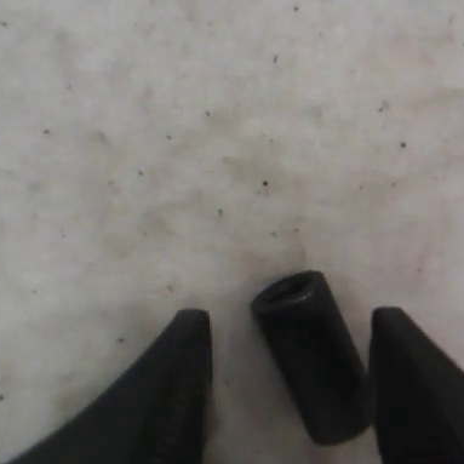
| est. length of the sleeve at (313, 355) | 37 millimeters |
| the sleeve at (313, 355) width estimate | 17 millimeters |
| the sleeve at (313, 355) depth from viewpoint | 126 millimeters |
